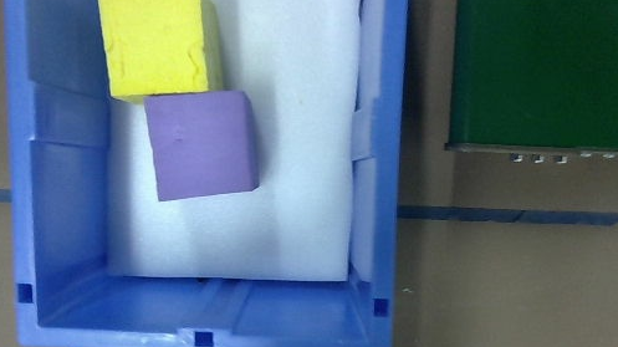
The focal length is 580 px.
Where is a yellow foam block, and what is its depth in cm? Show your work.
Pixel: (184, 65)
Endpoints: (105, 45), (218, 31)
Span in the image = sqrt((218 - 105)^2 + (45 - 31)^2) = 114 px
Physical span ≈ 6.3 cm
Depth = focal length * physical span / span in the image = 580 * 6.3 / 114 = 32.1 cm
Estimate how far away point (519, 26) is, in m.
0.325
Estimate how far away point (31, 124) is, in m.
0.291
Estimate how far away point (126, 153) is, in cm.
35.7
